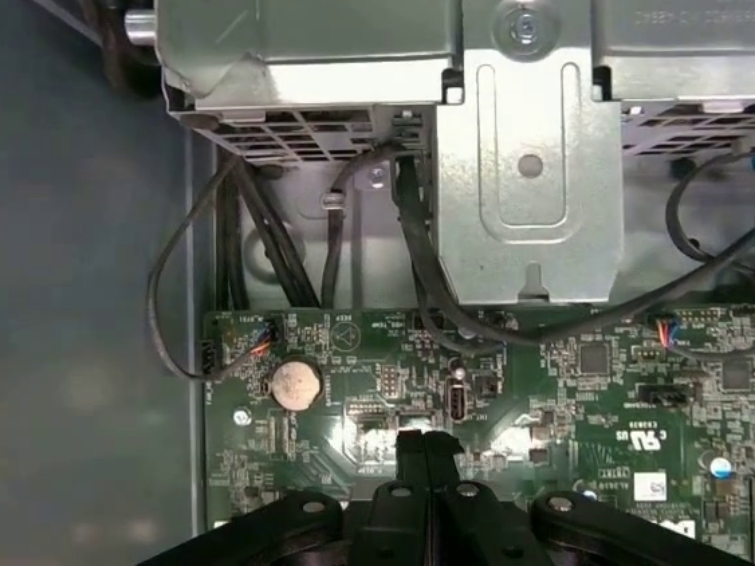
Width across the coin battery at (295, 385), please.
I'd put it at 19 mm.
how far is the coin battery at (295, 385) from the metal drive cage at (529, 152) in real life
Approximately 134 mm.
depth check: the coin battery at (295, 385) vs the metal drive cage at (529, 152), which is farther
Looks like the coin battery.
